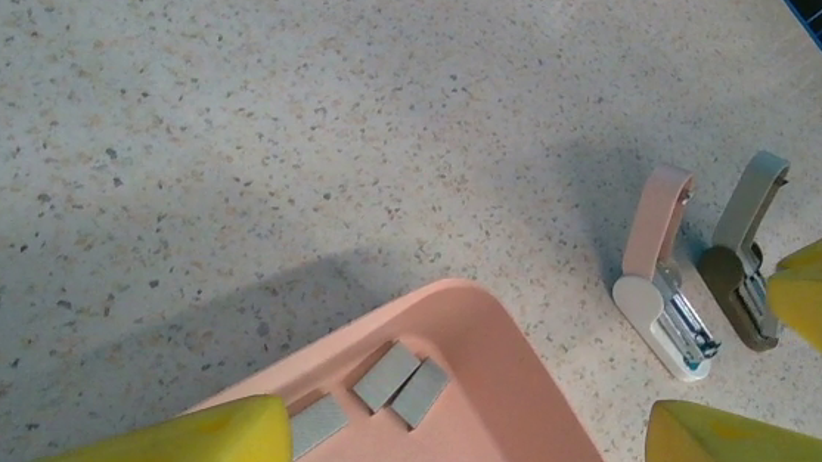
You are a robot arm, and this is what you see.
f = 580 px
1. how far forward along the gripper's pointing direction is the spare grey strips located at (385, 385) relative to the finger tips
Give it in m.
0.090 m.
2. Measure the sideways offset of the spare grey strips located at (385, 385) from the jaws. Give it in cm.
Left by 2.9 cm.
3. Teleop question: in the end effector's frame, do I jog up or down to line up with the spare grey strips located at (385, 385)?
Down.
